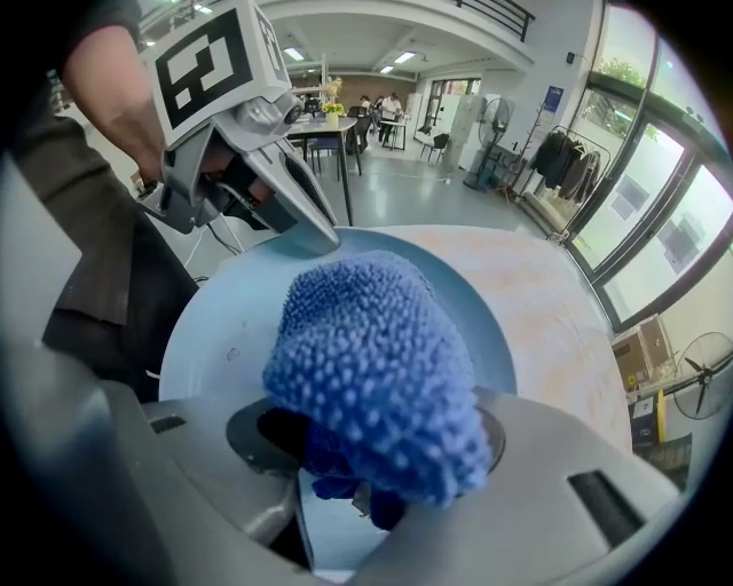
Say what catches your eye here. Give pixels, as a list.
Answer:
- nubby dark-blue cloth [377,367]

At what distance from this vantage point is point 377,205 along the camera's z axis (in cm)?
164.3

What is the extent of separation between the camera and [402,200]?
5.706 ft

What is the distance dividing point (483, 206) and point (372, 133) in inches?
153.80

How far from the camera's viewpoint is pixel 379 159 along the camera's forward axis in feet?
8.420

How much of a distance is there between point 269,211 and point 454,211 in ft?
6.892

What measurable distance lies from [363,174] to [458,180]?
1577 mm

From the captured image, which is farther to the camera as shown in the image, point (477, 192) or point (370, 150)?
point (370, 150)

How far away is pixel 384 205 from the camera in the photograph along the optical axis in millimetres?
1650

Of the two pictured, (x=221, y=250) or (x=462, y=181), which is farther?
(x=462, y=181)

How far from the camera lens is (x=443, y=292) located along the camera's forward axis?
0.130 m

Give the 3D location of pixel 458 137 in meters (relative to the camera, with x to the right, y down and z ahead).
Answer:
(2.023, -3.285, 2.764)

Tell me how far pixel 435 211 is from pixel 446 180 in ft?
3.489

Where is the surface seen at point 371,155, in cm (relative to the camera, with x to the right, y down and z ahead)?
(11.4, -247.5, 272.7)

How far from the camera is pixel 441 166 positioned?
2683mm

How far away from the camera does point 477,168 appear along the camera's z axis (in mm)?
2644

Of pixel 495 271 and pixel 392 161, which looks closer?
pixel 495 271

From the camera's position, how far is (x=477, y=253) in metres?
0.227
